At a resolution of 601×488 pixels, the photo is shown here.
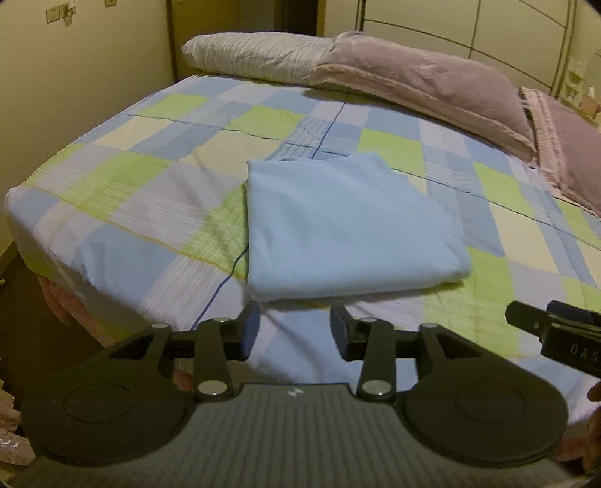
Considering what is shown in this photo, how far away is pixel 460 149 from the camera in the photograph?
0.61 m

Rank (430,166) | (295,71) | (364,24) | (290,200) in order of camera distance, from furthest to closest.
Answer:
1. (364,24)
2. (295,71)
3. (430,166)
4. (290,200)

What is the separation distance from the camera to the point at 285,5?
2244mm

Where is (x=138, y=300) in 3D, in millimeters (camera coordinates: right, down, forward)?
(-178, 65, 269)

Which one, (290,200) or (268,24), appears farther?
(268,24)

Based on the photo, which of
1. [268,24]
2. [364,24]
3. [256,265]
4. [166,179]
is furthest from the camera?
[268,24]

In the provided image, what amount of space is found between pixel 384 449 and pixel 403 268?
26.9 centimetres

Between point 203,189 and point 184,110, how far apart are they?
1.227ft

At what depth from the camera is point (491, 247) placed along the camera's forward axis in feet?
1.22

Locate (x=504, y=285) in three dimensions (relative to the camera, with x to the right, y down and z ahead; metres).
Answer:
(0.300, 0.063, 0.321)

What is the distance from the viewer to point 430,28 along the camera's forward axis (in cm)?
149.0

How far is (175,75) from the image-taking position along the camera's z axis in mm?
1459

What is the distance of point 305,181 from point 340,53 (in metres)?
0.58

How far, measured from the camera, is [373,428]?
47mm

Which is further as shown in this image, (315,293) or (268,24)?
(268,24)

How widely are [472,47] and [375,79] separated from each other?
173.0 centimetres

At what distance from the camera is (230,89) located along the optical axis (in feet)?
2.50

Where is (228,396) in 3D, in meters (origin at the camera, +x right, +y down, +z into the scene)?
(-0.017, 0.038, 0.059)

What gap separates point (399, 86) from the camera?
0.68 m

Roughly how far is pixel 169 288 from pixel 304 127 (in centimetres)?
48.1

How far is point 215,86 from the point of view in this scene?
777mm

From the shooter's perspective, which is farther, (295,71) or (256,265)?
(295,71)

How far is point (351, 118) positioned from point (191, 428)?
28.83 inches
